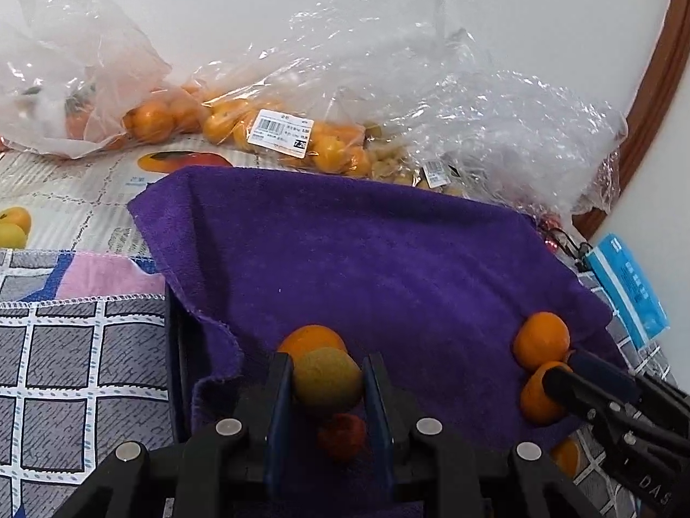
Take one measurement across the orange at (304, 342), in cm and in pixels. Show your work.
Physical span ≈ 2.6 cm
Opposite edges: (277, 349), (338, 335)
Apparent span = sqrt((338 - 277)^2 + (349 - 335)^2) = 63 px
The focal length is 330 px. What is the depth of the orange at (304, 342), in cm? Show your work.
Depth = focal length * physical span / apparent span = 330 * 2.6 / 63 = 13.6 cm
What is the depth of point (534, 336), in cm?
18.7
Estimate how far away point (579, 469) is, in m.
0.156
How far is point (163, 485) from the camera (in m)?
0.063
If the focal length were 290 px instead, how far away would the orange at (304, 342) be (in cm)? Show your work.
Depth = focal length * physical span / apparent span = 290 * 2.6 / 63 = 12.0 cm
